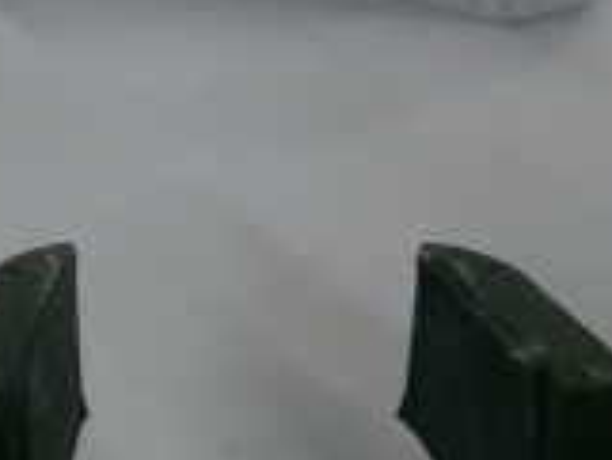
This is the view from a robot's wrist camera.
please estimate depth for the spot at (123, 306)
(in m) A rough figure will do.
0.16m
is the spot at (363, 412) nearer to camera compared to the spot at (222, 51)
yes
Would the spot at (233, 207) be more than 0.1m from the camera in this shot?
yes
